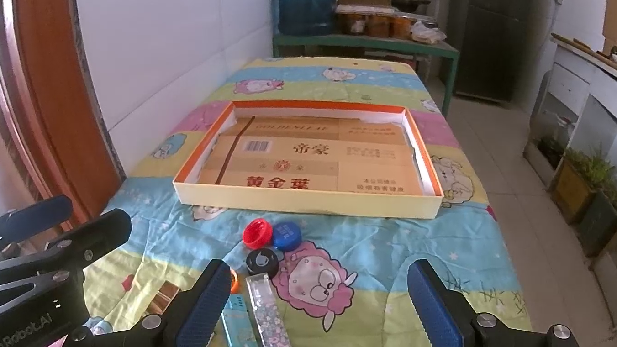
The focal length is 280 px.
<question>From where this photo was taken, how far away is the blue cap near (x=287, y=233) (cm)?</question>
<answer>27 cm</answer>
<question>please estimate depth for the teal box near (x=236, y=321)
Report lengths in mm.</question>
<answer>198 mm</answer>
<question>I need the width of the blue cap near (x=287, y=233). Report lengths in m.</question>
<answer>0.03 m</answer>
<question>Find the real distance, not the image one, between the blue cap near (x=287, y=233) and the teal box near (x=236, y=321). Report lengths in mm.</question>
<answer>98 mm</answer>
